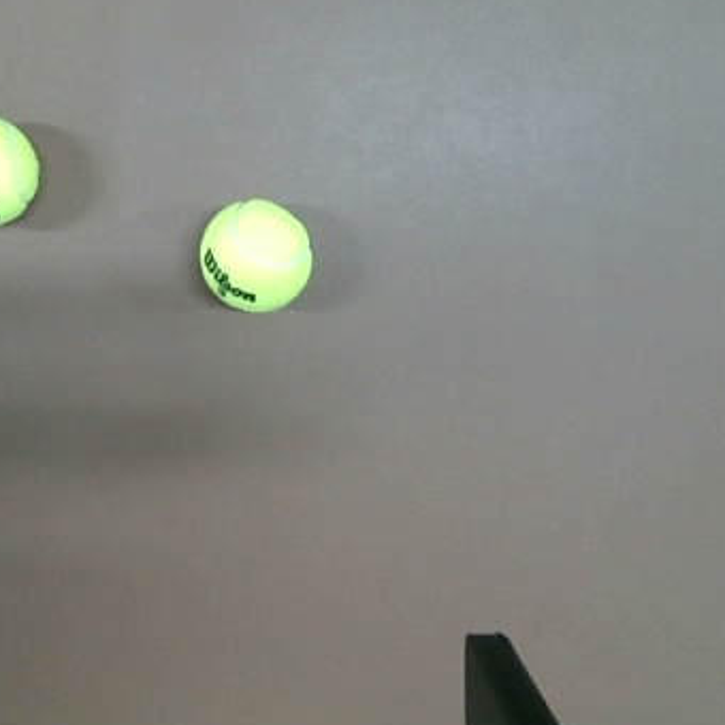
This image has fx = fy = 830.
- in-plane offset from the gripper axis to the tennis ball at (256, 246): right: 0.2 cm; up: 8.3 cm
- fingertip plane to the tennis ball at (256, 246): 32.2 cm
